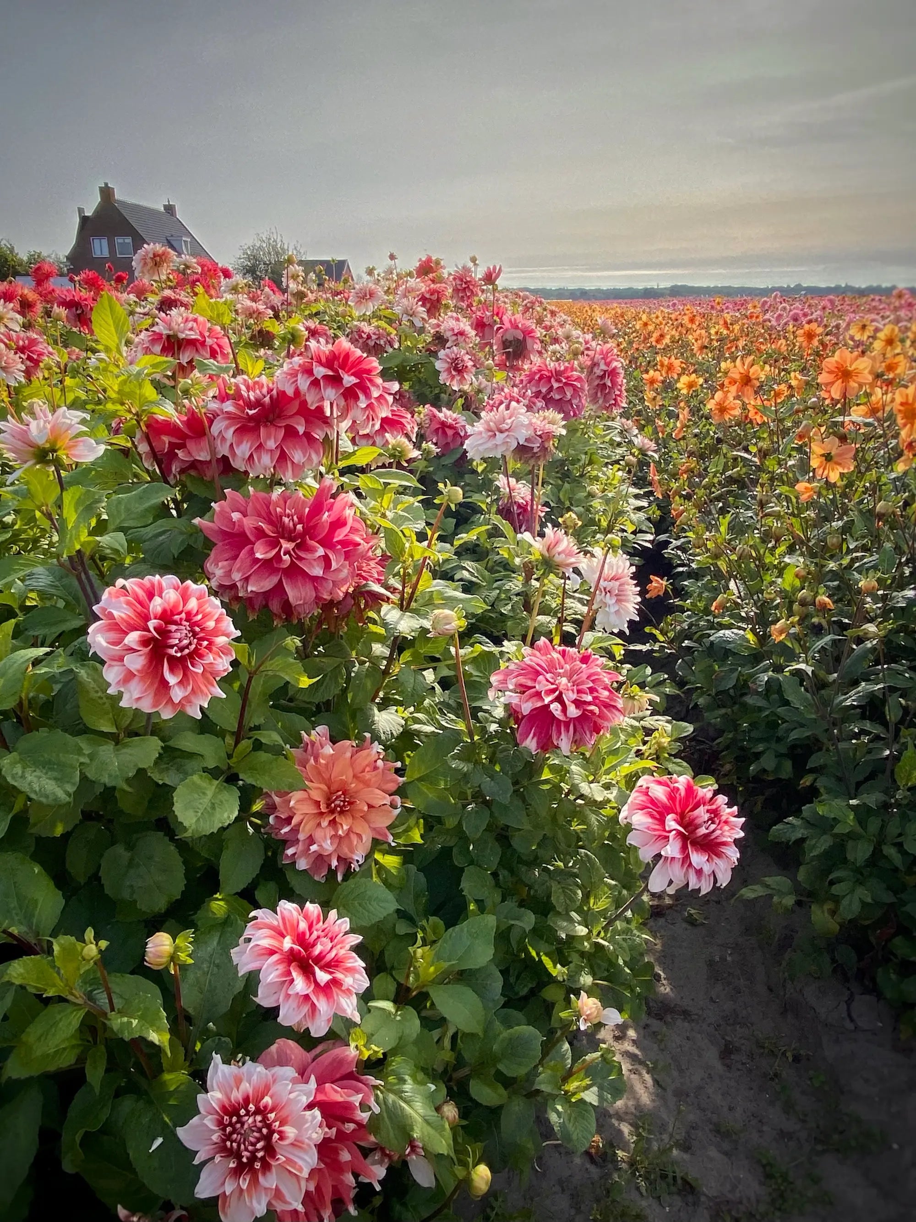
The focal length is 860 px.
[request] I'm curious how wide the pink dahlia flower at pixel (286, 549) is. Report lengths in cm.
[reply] Roughly 15.3 centimetres.
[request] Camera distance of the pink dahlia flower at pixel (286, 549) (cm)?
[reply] Maybe 78.5 centimetres.
